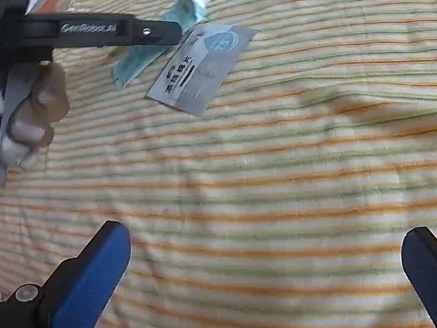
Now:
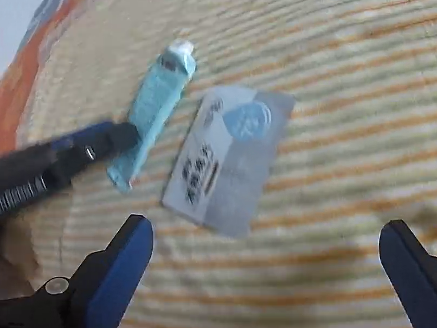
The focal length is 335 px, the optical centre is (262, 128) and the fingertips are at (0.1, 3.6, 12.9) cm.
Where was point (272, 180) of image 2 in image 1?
[230, 78]
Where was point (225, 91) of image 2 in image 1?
[209, 26]
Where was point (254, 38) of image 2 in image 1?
out of view
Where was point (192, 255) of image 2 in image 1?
[160, 128]
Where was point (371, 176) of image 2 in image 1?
[299, 74]
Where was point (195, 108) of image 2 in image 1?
[186, 36]
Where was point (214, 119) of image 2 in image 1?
[198, 41]
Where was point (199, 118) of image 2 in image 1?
[187, 42]
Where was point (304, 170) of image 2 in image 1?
[253, 71]
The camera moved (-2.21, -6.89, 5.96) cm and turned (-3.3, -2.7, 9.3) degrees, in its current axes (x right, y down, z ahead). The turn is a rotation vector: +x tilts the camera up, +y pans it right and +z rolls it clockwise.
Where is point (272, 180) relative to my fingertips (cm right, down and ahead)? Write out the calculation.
Match in image 1: (230, 78)
Lens distortion: small
Corrected for the turn = (230, 78) rotated by (3.3, 2.7, -9.3) degrees = (236, 63)
Disparity in y = 63 - 180 = -117 px
Pixels from centre = 63 - 128 = -65 px
Depth = (focal length * move down - pixels from centre * move ahead) / disparity = (335 * (-6.89) - (-65) * 5.96) / (-117) = (-2308.15 - (-387.4)) / (-117) = -1920.75 / (-117) = 16.4 cm
Right of the camera = (x - centre x) * depth / focal length = (272 - 262) * 16.4 / 335 = 0.5 cm
Down from the camera = (y - centre y) * depth / focal length = (180 - 128) * 16.4 / 335 = 2.5 cm
From the fingertips = (right, down, depth) - fingertips = (0.5, 2.5, 16.4) - (0.1, 3.6, 12.9) = (0.4, -1.1, 3.5) cm
Between the fingers? no
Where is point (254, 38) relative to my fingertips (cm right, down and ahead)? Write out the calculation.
Match in image 1: out of view, so can't triangulate
Depth ~ 20.6 cm
Right of the camera = (x - centre x) * depth / focal length = (254 - 262) * 20.6 / 335 = -0.5 cm
Down from the camera = (y - centre y) * depth / focal length = (38 - 128) * 20.6 / 335 = -5.5 cm
From the fingertips = (right, down, depth) - fingertips = (-0.5, -5.5, 20.6) - (0.1, 3.6, 12.9) = (-0.6, -9.1, 7.7) cm
Between the fingers? no
